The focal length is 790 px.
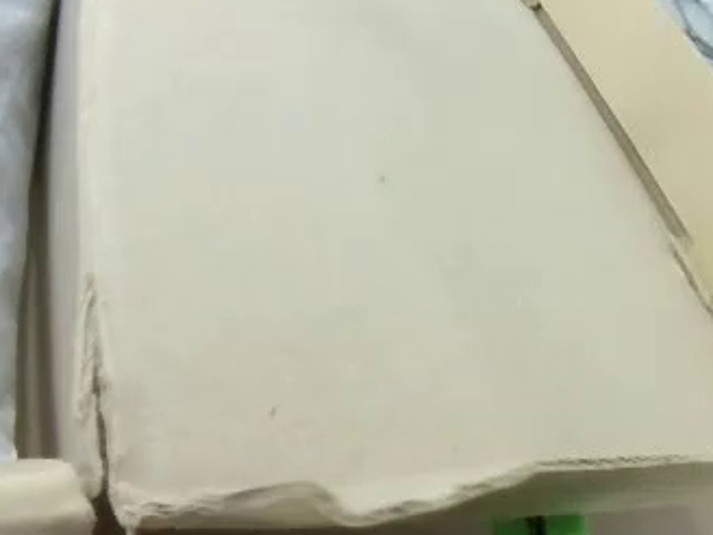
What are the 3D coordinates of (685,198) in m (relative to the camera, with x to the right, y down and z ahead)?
(0.120, -0.026, 0.271)

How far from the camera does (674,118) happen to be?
29.9 cm

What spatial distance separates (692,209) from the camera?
0.268 m

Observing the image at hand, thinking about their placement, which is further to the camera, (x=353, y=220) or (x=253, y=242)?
(x=353, y=220)

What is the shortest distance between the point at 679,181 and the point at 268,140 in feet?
0.610

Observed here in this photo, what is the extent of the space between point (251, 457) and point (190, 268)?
1.23 inches

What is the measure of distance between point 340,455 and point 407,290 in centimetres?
4.8

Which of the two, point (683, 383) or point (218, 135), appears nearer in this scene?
point (218, 135)

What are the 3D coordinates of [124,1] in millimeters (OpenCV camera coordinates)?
(-46, -52, 145)

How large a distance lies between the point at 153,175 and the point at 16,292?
0.071 meters

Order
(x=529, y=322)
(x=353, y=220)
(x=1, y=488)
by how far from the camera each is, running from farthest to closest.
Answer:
(x=529, y=322)
(x=353, y=220)
(x=1, y=488)

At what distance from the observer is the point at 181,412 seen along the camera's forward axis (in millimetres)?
98

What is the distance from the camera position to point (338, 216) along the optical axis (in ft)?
0.503

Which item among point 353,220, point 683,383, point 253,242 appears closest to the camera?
point 253,242

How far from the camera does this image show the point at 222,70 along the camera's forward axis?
0.156 meters

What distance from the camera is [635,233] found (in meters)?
0.257

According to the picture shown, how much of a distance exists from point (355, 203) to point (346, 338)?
3.9 centimetres

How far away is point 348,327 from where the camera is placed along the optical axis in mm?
134

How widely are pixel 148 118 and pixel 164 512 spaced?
0.236 ft

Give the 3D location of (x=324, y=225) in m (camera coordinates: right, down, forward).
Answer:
(-0.006, -0.008, 0.149)

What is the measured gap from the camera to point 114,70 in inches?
5.14

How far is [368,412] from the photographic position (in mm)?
124
